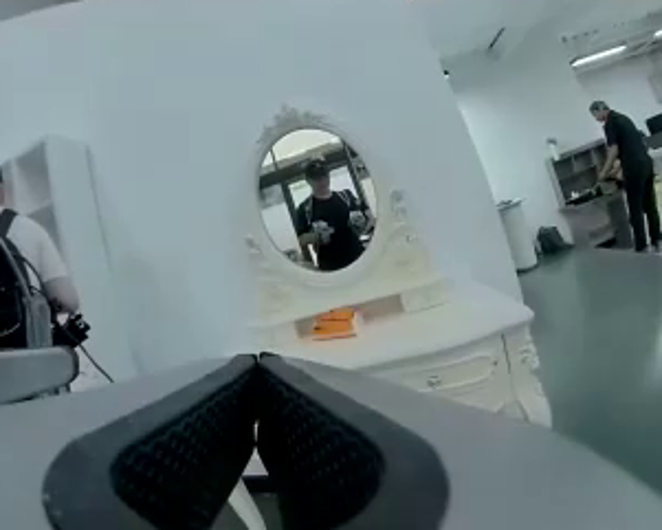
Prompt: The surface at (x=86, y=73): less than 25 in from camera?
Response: No.

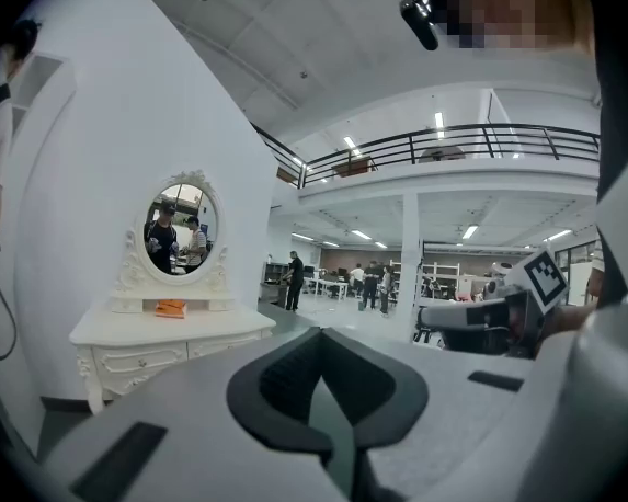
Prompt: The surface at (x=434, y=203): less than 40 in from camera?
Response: No.

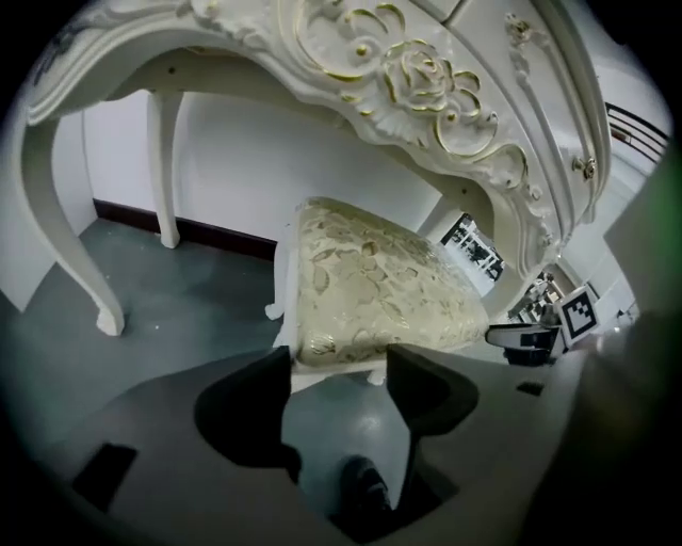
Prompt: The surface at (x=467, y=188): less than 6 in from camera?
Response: No.

